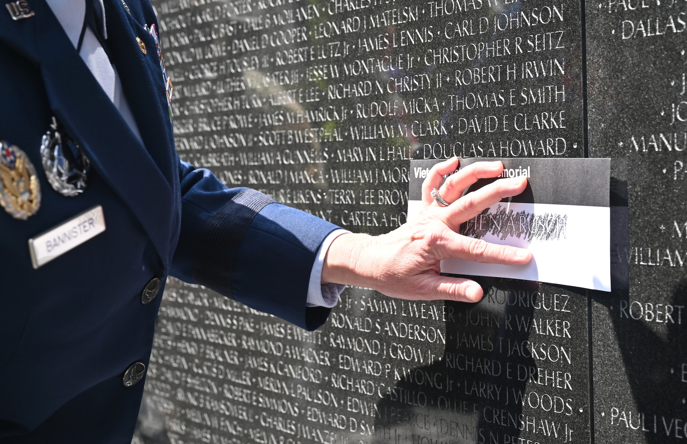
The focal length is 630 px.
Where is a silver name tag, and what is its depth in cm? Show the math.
Location: (66, 235)
Opposite edges: (31, 256), (103, 215)
Apparent span = √((103 - 31)² + (256 - 215)²) = 83 px
Actual span ≈ 6.5 cm
Depth = focal length × actual span / apparent span = 630 × 6.5 / 83 = 49.3 cm
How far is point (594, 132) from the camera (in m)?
0.669
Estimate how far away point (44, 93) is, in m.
0.500
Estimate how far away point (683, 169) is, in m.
0.632
